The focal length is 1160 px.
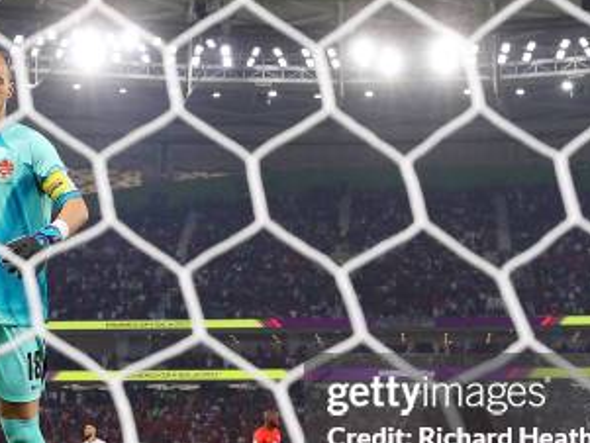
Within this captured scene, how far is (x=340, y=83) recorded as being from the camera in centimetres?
2487

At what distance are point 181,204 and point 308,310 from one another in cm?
474

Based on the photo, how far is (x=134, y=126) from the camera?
27403 millimetres

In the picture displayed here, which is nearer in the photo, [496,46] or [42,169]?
[42,169]

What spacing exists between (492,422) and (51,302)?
1136 cm

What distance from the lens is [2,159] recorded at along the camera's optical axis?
12.0 feet

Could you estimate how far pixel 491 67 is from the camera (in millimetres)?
24823

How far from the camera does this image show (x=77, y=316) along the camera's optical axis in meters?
25.7

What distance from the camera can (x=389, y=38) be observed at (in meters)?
23.4

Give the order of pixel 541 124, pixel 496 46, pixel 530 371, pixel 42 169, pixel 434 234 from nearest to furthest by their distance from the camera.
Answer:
1. pixel 434 234
2. pixel 42 169
3. pixel 530 371
4. pixel 496 46
5. pixel 541 124

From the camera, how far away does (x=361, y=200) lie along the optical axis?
94.6 feet

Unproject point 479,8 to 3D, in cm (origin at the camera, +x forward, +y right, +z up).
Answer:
(2146, 329, 381)

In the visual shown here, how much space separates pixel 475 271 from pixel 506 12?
2359cm

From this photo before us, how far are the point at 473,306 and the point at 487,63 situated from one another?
5.18 metres

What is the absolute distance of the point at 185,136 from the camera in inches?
1145

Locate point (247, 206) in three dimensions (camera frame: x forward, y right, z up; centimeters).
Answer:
(2787, -113, 35)

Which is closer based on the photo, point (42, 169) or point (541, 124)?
point (42, 169)

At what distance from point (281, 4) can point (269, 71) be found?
8.25ft

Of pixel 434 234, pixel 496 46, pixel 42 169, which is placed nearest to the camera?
pixel 434 234

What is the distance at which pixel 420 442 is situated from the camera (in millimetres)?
18164

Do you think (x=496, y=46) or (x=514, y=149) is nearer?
(x=496, y=46)

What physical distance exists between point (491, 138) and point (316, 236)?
5787mm

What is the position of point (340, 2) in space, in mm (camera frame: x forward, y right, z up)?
(21681, 811, 3999)
